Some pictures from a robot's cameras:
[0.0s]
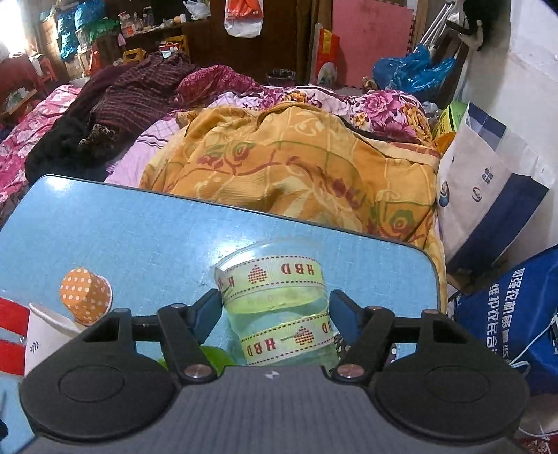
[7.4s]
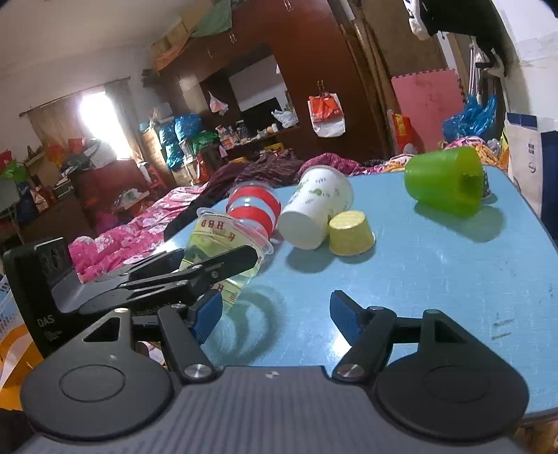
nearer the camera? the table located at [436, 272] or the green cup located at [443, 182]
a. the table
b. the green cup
a.
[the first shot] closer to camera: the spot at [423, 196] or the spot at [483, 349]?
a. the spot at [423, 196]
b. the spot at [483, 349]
b.
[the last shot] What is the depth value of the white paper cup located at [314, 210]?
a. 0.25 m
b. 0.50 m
a.
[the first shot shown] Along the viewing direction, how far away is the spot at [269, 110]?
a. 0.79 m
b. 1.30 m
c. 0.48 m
a.
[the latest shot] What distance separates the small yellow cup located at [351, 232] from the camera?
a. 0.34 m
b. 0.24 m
b.
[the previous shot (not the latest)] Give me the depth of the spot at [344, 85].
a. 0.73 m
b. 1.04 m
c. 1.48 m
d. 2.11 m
d.
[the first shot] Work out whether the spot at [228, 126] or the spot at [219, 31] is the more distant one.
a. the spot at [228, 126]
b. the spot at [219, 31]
b.
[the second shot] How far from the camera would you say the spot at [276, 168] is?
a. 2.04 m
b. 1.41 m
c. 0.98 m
b.
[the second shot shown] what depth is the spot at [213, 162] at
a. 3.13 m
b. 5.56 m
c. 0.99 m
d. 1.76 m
a.
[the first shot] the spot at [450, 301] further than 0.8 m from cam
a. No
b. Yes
a.
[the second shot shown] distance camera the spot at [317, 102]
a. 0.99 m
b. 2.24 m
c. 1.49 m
b.
